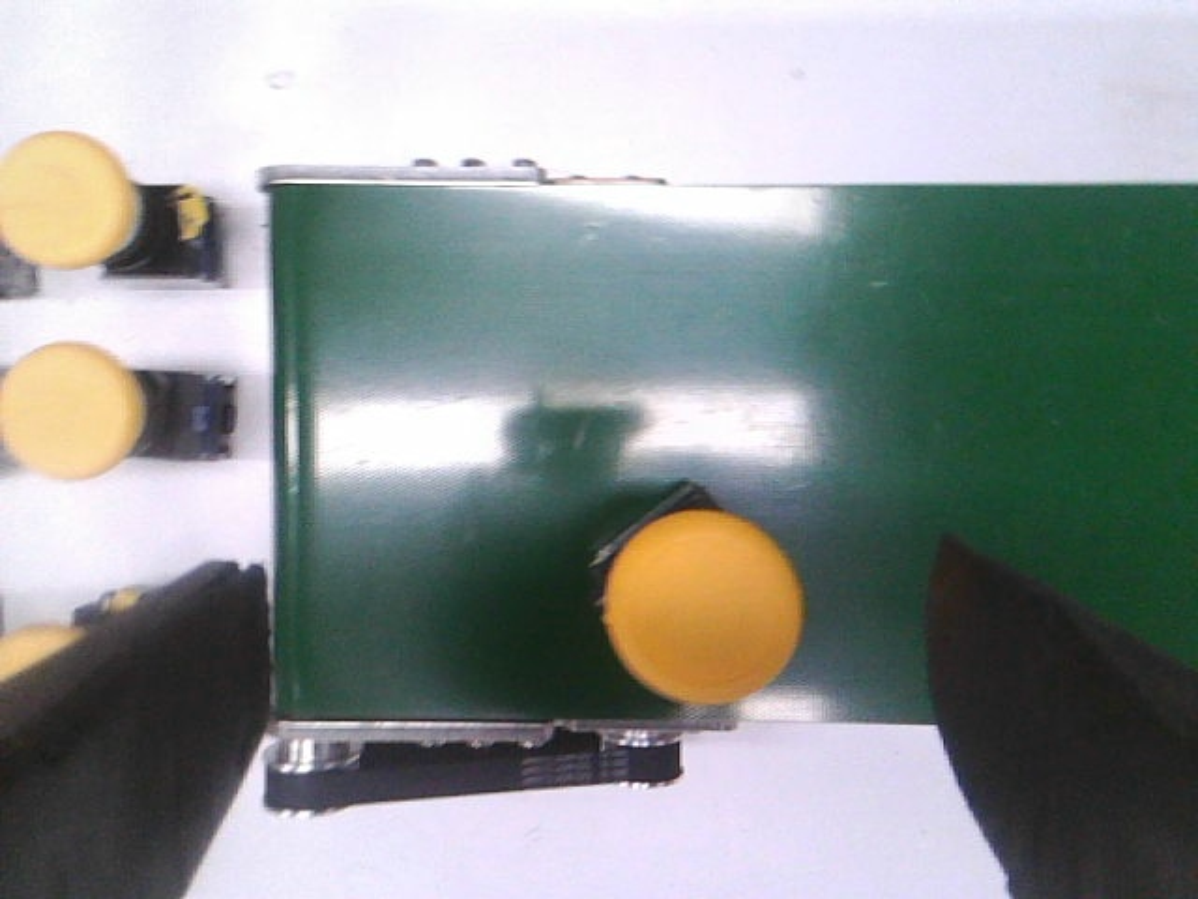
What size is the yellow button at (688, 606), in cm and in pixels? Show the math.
True size ~ 3.6 cm
Opposite edges: (605, 606), (802, 606)
Apparent size = 802 - 605 = 197 px
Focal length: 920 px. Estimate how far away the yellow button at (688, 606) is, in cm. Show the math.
Depth = focal length * true size / apparent size = 920 * 3.6 / 197 = 16.8 cm
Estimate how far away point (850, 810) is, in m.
0.32
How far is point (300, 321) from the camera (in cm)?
25.2
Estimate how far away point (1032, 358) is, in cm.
25.1
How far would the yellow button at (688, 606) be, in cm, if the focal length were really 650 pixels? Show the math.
Depth = focal length * true size / apparent size = 650 * 3.6 / 197 = 11.9 cm
